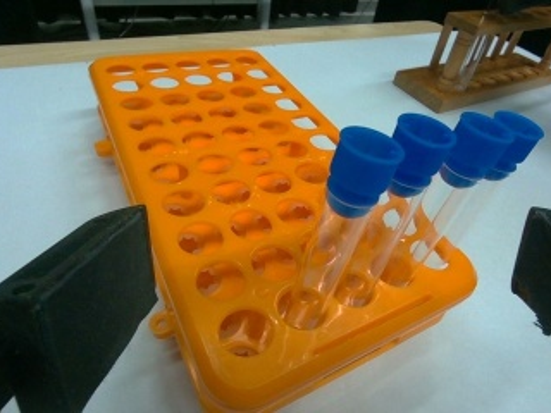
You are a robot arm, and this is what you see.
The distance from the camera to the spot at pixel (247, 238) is 6.4 inches.
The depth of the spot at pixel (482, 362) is 7.1 inches.
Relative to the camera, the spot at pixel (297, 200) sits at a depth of 7.0 inches.
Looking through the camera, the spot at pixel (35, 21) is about 54.3 inches away.
